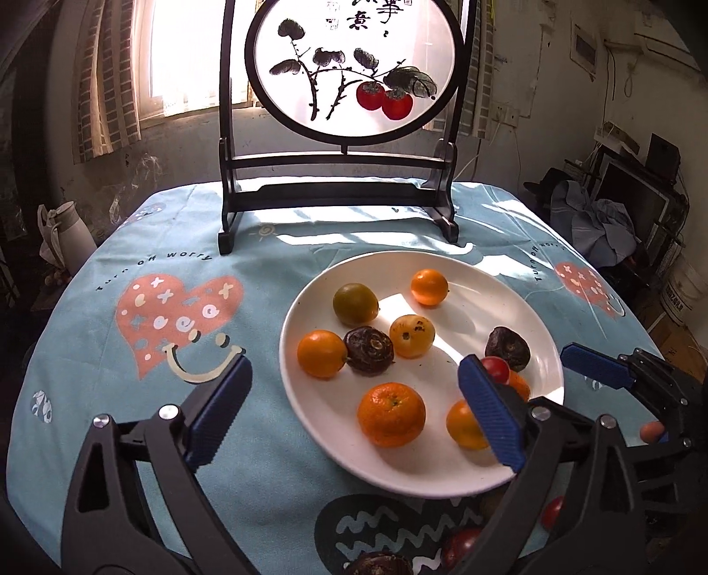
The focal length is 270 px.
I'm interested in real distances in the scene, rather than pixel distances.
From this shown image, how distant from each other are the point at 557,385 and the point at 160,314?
0.389m

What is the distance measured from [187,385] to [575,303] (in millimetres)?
470

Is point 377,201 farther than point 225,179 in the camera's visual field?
Yes

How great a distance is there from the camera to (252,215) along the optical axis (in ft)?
1.364

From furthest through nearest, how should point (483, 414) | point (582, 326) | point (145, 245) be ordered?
point (145, 245) > point (582, 326) > point (483, 414)

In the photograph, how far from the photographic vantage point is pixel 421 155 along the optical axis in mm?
1001

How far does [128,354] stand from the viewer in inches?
7.30

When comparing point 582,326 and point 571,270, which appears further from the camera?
point 571,270

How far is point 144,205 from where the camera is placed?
433mm

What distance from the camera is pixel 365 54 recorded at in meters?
0.270

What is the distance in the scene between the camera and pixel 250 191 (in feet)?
1.216

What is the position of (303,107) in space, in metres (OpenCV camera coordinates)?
(-0.071, -0.243, 0.321)

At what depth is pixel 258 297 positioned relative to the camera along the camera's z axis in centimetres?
27.2

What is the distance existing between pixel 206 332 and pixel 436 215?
38.8cm

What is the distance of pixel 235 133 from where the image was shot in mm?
808

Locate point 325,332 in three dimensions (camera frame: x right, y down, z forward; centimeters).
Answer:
(-2.2, 4.0, 20.5)

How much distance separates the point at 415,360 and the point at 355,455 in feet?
0.347

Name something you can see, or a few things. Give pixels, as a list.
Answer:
- bench [111, 398]
